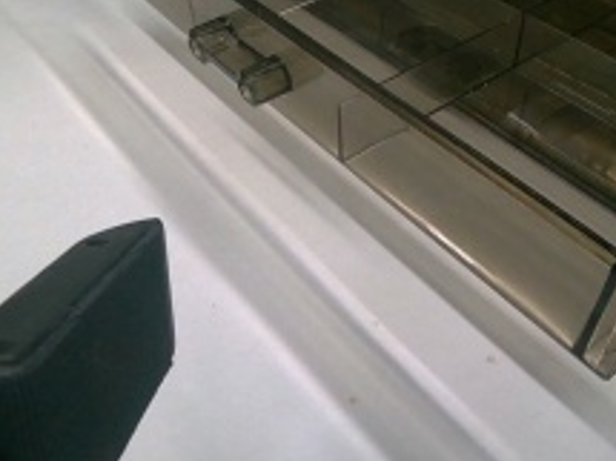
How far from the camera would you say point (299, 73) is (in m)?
0.149

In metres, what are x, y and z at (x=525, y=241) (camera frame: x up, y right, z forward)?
(-0.002, 0.040, 0.111)

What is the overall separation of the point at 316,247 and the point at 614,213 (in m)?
0.093

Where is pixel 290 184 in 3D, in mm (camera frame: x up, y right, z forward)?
(14, -5, 195)

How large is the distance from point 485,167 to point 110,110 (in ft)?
0.501

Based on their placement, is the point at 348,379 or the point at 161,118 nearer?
the point at 348,379

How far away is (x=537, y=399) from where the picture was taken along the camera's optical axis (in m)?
0.141

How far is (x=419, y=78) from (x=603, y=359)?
0.473 ft

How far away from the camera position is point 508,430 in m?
0.136

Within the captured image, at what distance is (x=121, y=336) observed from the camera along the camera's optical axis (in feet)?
0.254

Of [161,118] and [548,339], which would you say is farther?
[161,118]

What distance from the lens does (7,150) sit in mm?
205

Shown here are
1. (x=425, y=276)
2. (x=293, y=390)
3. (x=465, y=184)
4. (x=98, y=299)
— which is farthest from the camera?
(x=425, y=276)

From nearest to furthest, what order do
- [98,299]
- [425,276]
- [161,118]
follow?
[98,299], [425,276], [161,118]

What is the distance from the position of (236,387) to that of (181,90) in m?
0.125

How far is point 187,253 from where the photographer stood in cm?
17.4

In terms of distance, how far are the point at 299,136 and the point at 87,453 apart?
0.499 ft

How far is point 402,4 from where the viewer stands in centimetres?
22.0

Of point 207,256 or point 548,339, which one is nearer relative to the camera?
point 548,339

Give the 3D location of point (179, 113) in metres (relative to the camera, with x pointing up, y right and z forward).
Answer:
(0.041, -0.044, 0.220)

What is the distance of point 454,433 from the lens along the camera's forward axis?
0.136 metres

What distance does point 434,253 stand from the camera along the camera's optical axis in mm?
174

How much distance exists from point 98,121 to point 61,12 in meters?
0.084
